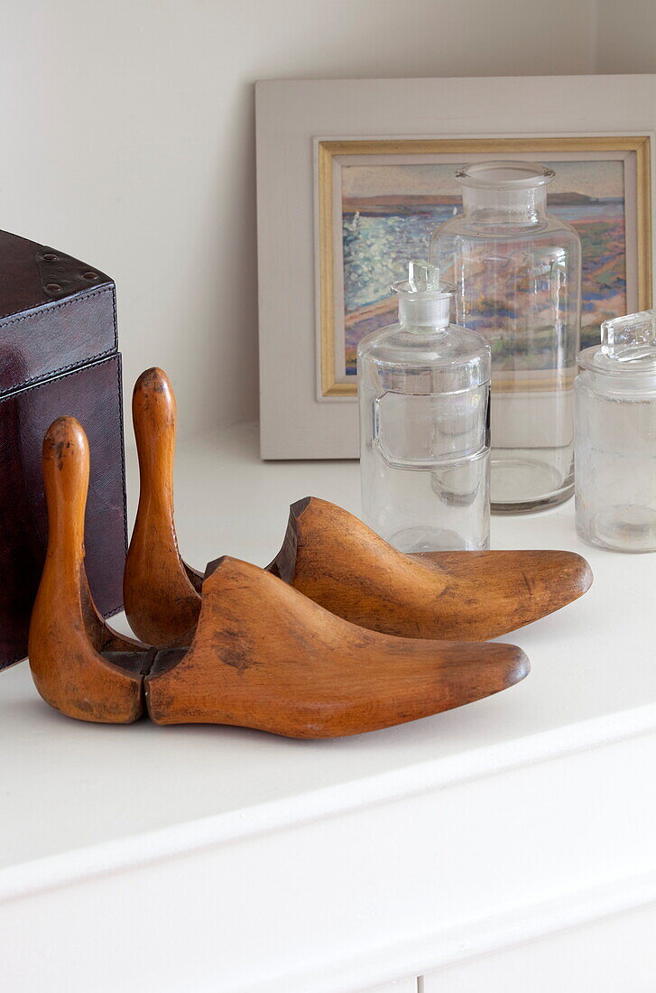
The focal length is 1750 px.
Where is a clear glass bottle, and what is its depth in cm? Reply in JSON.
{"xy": [519, 323], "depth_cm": 120.1}
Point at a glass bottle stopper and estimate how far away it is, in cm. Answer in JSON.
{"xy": [423, 298], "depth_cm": 106.1}
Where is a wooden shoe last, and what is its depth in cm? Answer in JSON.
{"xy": [232, 647], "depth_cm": 91.5}
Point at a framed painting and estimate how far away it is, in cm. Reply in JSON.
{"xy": [428, 195], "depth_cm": 128.7}
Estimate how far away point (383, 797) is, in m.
0.898
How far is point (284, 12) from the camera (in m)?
1.302
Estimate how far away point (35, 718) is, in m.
0.952
